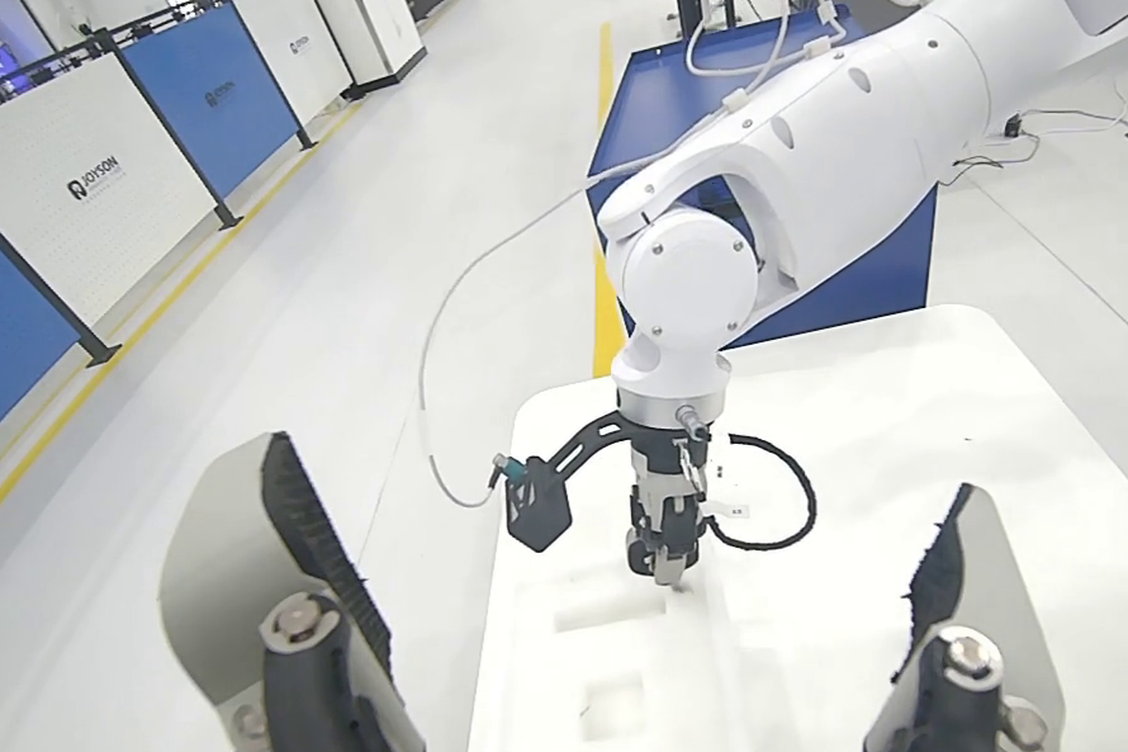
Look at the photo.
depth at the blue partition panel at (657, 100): 95.7 cm
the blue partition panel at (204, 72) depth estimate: 364.4 cm
